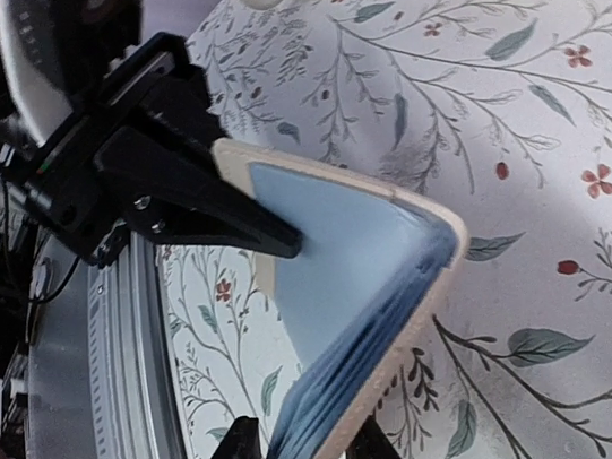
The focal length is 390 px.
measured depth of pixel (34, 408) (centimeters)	50.4
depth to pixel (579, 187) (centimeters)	12.2
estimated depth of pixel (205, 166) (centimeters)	13.5
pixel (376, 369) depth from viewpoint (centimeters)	7.6
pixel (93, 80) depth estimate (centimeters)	10.1
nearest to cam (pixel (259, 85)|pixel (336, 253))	pixel (336, 253)
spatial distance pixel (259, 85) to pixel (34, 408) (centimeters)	64.5
